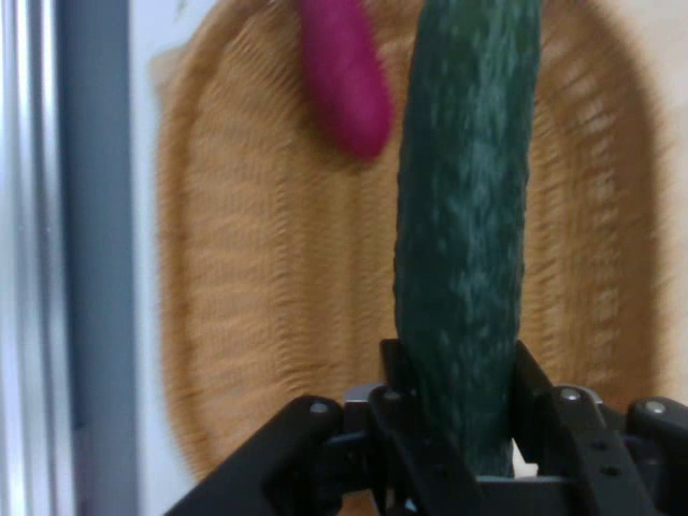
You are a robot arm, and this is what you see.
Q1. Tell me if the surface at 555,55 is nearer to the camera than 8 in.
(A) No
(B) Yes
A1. (A)

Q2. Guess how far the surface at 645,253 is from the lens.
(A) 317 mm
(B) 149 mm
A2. (A)

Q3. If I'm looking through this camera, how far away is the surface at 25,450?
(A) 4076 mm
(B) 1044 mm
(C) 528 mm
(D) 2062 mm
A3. (C)

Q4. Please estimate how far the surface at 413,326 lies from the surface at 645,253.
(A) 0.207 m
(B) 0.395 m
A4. (A)

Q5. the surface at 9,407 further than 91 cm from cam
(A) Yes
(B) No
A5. (B)

